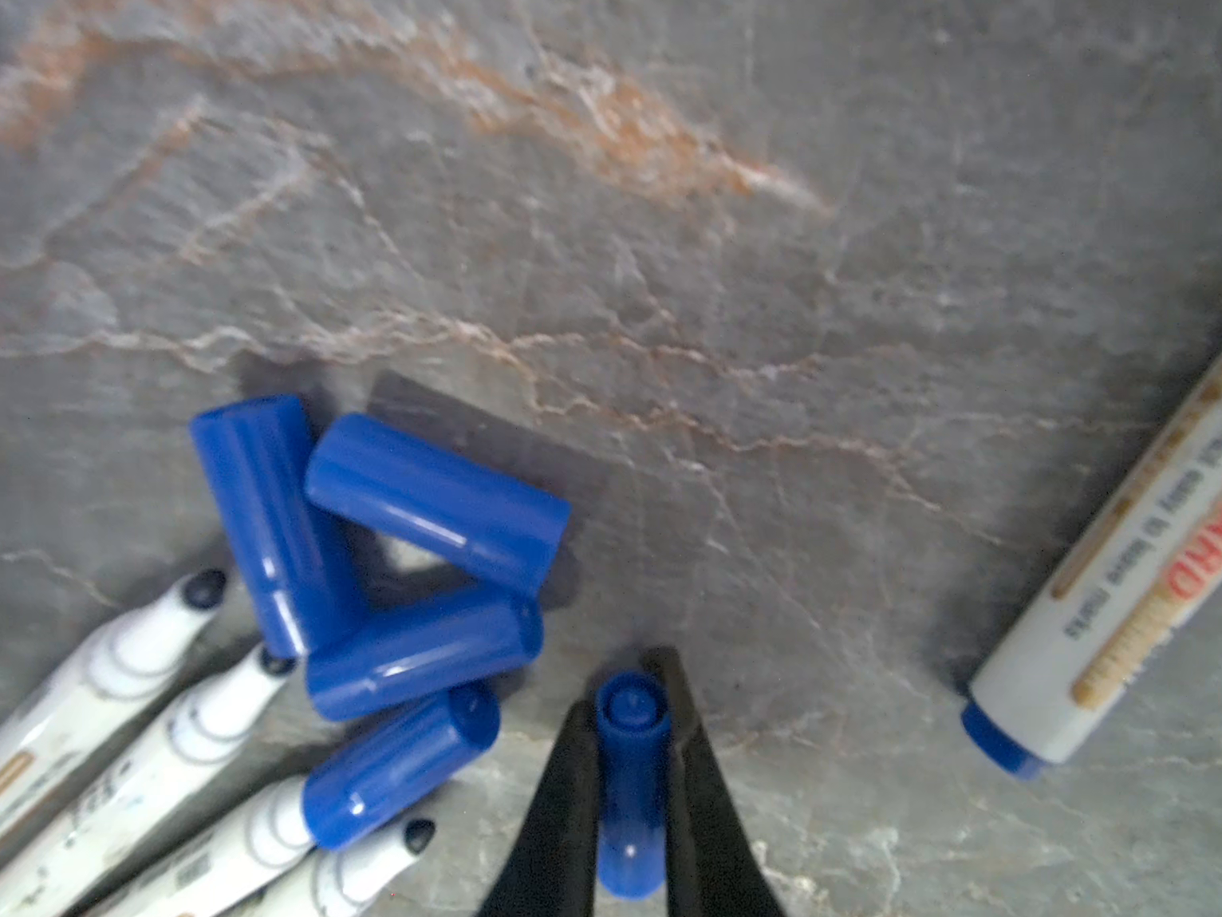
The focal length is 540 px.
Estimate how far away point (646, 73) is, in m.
0.07
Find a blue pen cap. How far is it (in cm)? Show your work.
Position in the image: (392, 764)
Edges: (306, 822), (495, 698)
Apparent size = √((495 − 306)² + (822 − 698)²) = 226 px
Real size ≈ 3.6 cm
Depth = focal length × real size / apparent size = 540 × 3.6 / 226 = 8.6 cm
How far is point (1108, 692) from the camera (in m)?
0.08
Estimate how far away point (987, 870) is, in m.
0.11
